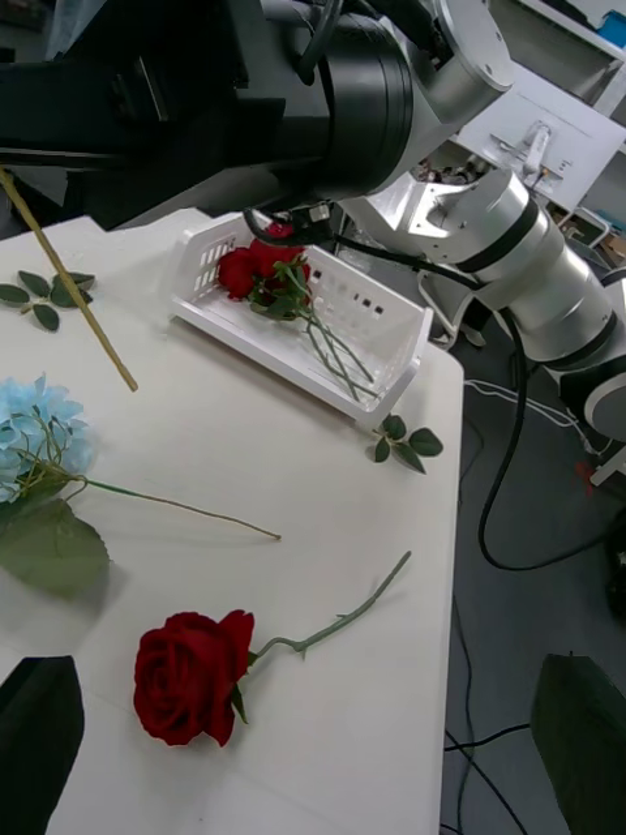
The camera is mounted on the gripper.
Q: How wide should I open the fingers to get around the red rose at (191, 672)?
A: 7.1 cm.
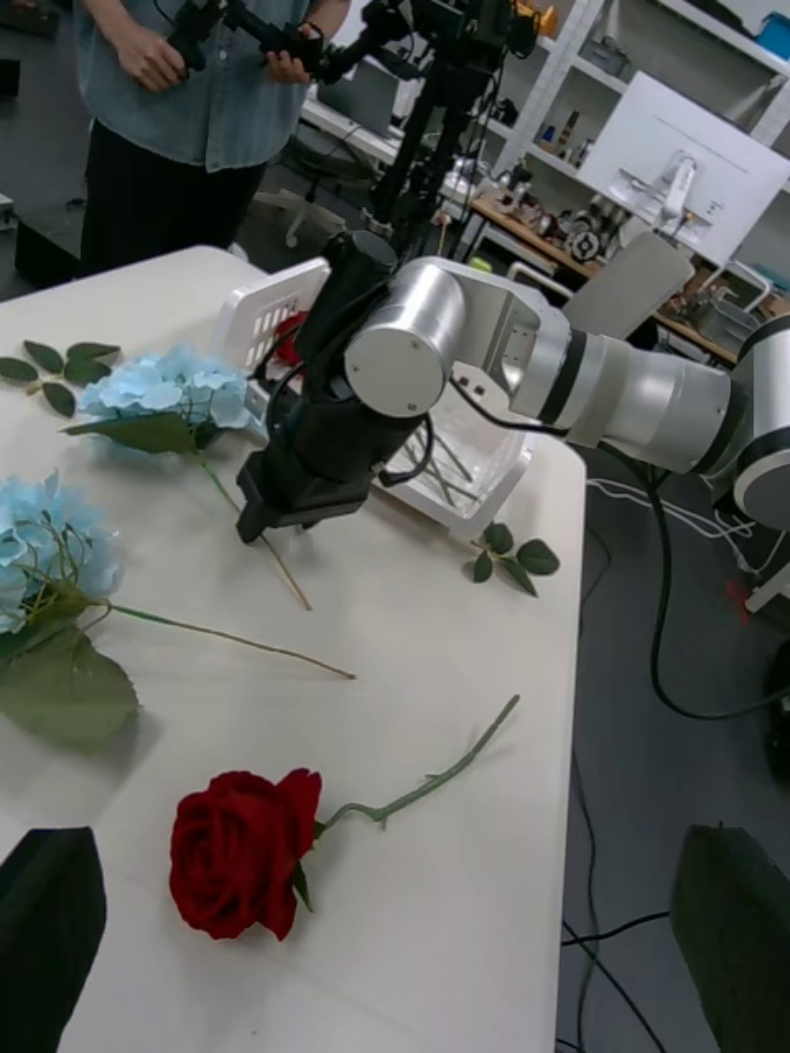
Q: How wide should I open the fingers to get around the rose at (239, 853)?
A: 7.3 cm.
